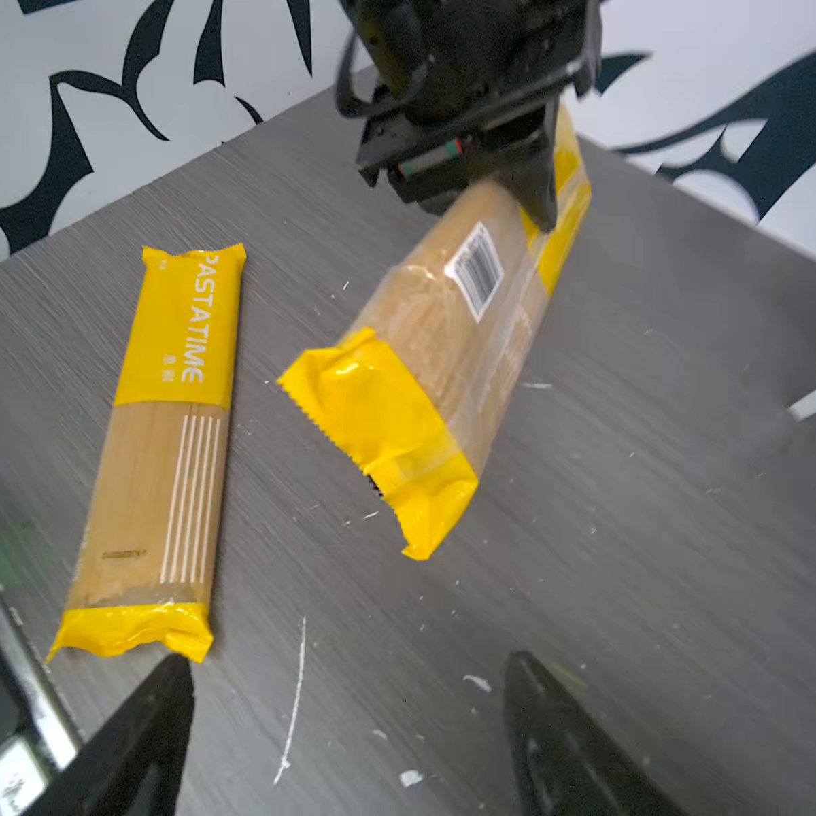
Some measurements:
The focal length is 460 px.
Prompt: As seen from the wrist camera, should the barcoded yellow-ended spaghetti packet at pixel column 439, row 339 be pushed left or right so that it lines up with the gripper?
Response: left

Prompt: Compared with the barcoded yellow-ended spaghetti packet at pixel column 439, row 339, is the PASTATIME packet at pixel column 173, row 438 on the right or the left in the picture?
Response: left

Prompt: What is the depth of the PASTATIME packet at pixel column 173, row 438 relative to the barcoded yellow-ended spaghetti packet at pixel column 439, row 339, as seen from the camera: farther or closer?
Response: farther

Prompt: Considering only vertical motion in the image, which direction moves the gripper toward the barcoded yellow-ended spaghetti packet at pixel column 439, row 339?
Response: up

